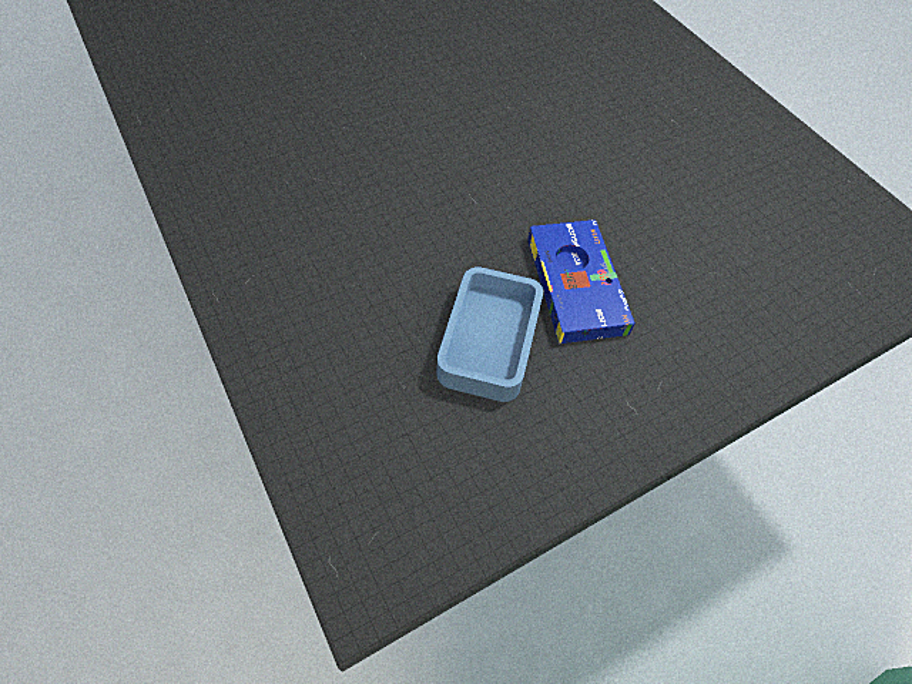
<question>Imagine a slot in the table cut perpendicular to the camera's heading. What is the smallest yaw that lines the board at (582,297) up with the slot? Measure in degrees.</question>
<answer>80</answer>
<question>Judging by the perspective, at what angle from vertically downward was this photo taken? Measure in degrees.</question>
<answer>32</answer>
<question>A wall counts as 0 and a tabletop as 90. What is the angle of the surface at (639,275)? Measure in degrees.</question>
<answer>90</answer>
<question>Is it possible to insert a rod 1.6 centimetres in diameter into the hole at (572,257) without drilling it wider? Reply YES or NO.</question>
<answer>YES.</answer>
